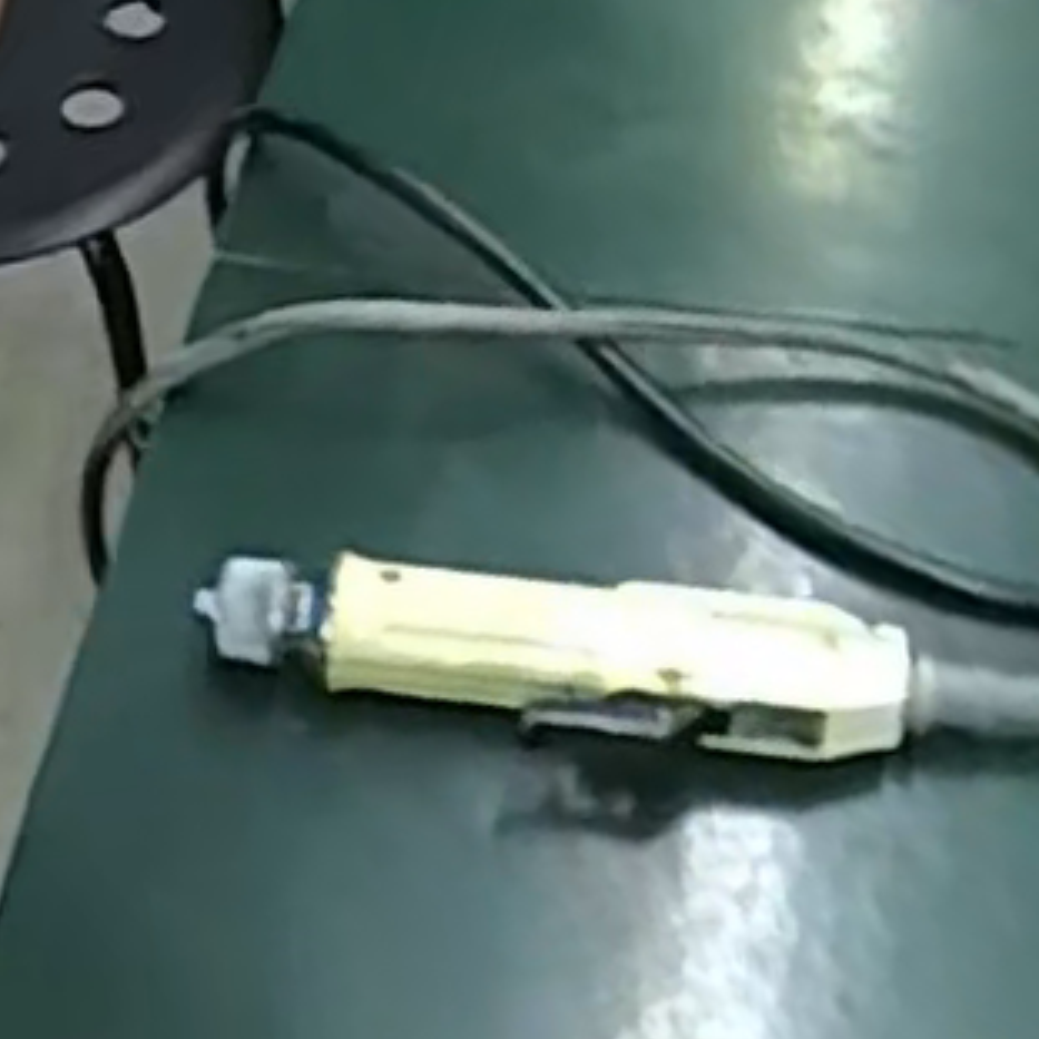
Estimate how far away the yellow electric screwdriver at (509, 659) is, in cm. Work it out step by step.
Edges: (195, 600), (913, 696)
Real size parallel to the image plane ≈ 18.2 cm
Size in pixels = √((913 − 195)² + (696 − 600)²) = 724 px
Focal length ≈ 2160 px
Depth = focal length × real size / size in pixels = 2160 × 18.2 / 724 = 54.3 cm
